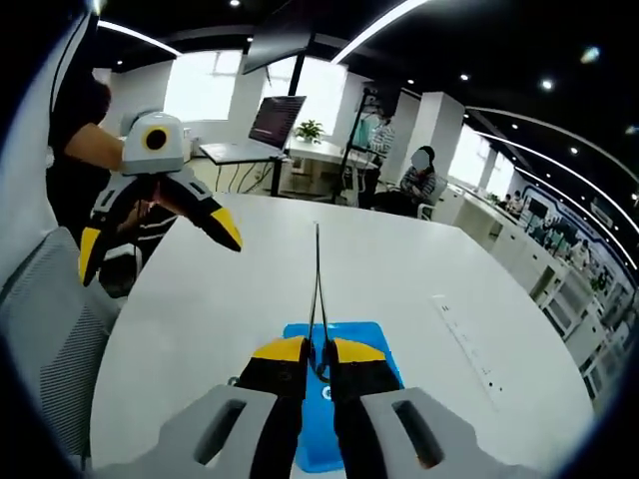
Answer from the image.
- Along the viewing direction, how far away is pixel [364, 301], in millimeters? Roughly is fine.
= 357
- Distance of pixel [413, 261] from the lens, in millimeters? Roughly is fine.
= 518
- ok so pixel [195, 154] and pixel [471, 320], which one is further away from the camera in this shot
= pixel [195, 154]
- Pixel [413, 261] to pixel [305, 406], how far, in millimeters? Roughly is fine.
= 447
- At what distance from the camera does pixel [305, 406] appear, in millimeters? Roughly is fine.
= 183
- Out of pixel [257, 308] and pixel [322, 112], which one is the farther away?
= pixel [322, 112]
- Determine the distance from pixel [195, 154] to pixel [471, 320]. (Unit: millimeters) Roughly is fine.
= 4870
